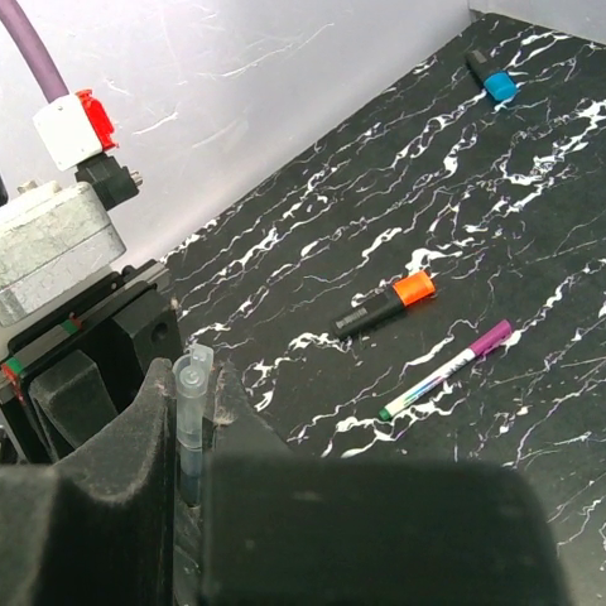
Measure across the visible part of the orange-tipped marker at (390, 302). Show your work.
True span: about 10.6 cm
Edges: (335, 335), (429, 280)
Span in pixels = sqrt((429 - 335)^2 + (335 - 280)^2) = 109 px
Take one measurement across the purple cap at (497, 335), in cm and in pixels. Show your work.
True span: about 4.1 cm
Edges: (475, 353), (510, 325)
Span in pixels = sqrt((510 - 475)^2 + (353 - 325)^2) = 45 px
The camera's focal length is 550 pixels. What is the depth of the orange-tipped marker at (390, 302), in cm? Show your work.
Depth = focal length * true span / span in pixels = 550 * 10.6 / 109 = 53.5 cm
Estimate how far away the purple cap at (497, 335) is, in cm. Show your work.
Depth = focal length * true span / span in pixels = 550 * 4.1 / 45 = 50.1 cm
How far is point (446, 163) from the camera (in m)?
0.630
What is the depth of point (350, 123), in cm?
73.7
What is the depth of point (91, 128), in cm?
16.0
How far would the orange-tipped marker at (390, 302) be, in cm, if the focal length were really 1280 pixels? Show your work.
Depth = focal length * true span / span in pixels = 1280 * 10.6 / 109 = 124.5 cm
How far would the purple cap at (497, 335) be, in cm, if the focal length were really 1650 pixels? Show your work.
Depth = focal length * true span / span in pixels = 1650 * 4.1 / 45 = 150.3 cm
